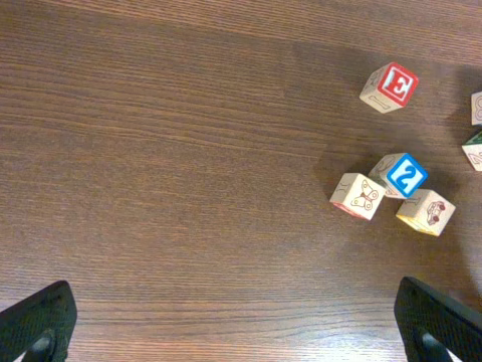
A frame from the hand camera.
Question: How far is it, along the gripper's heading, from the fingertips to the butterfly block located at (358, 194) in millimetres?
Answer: 173 mm

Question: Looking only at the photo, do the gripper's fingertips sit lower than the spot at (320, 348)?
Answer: no

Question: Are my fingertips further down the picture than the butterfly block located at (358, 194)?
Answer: yes

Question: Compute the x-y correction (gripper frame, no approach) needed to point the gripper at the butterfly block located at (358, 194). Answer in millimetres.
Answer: 103 mm to the right, 59 mm down

